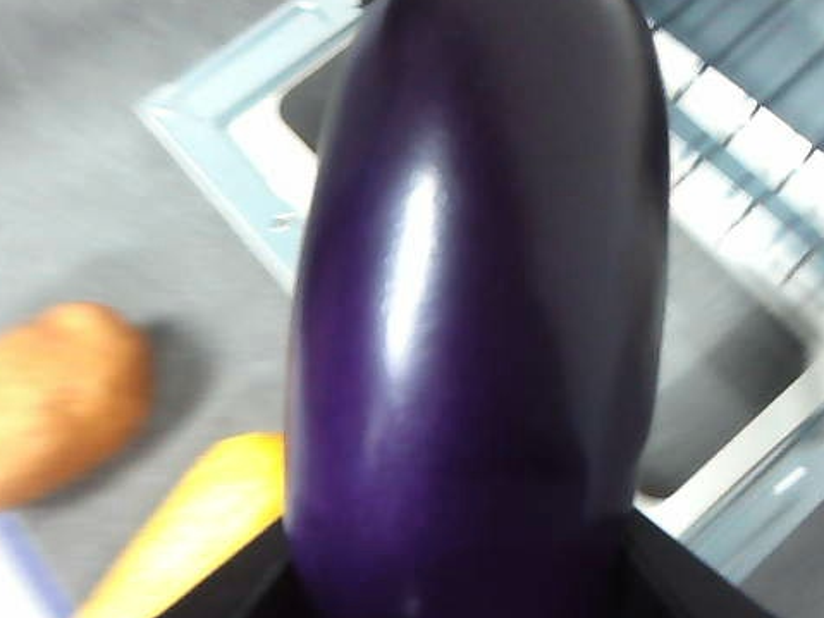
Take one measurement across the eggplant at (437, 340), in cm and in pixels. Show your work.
Physical size ≈ 4.4 cm
Edge pixels: (292, 333), (660, 351)
Size in pixels = √((660 - 292)² + (351 - 333)²) = 368 px
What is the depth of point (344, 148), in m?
0.09
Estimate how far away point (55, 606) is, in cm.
30.2
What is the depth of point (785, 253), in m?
0.33
